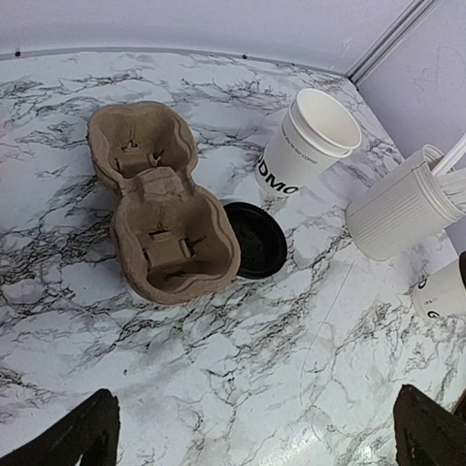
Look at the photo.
Query: To slip past the lidless white cup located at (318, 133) without contact, should the gripper travel along the left or right part of the frame?
Result: Left.
Query: A puck slides from the lidless white cup horizontally toward the left border of the image. Will it go over the image's central vertical line?
Result: Yes.
